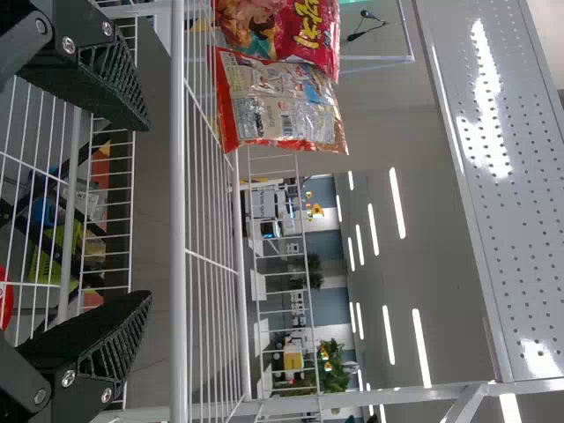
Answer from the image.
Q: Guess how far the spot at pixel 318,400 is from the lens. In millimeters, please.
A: 452 millimeters
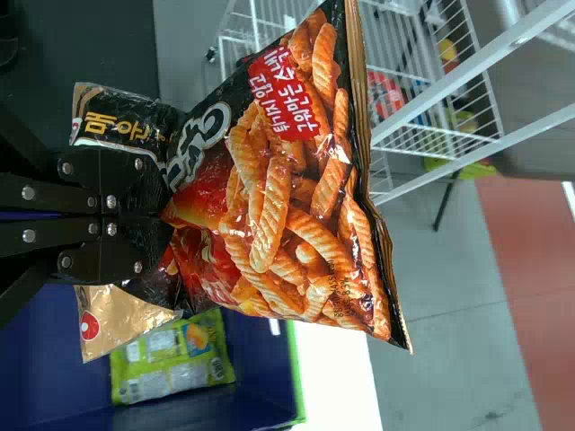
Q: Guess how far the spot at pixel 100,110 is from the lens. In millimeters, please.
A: 214 millimeters
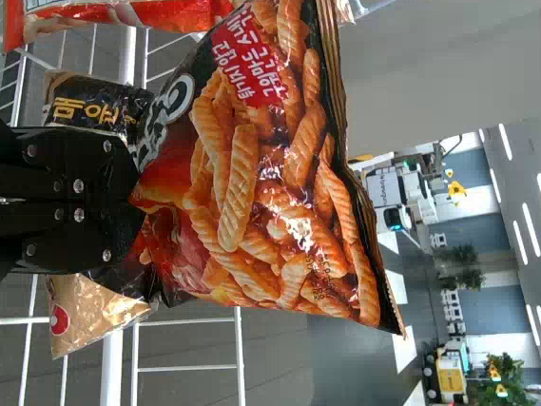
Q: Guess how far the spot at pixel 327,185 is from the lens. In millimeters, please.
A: 142 millimeters
